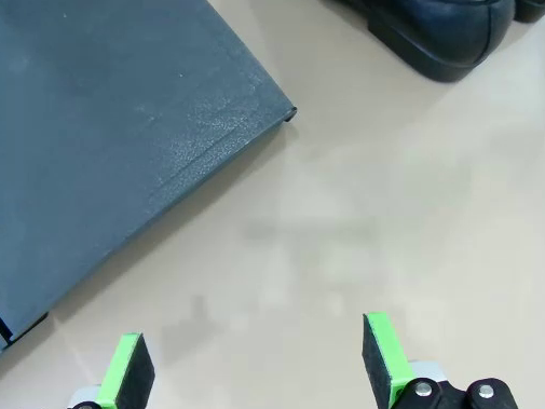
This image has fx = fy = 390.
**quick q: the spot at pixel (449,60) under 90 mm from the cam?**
No

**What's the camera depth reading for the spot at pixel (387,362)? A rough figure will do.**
About 108 mm

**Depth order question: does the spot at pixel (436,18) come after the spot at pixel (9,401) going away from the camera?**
No

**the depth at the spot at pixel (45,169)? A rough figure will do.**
About 187 mm

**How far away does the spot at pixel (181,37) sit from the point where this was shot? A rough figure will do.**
About 187 mm

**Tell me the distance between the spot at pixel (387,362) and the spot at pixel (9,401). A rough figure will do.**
About 317 mm

